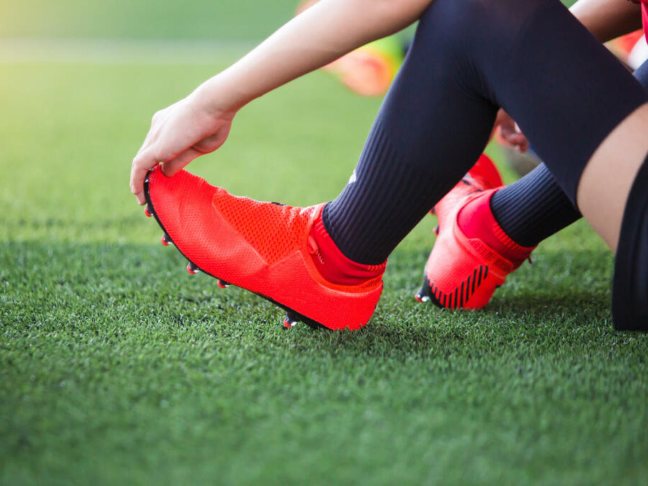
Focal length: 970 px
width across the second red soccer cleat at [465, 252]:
9.8 cm
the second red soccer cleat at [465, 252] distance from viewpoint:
103.2 cm
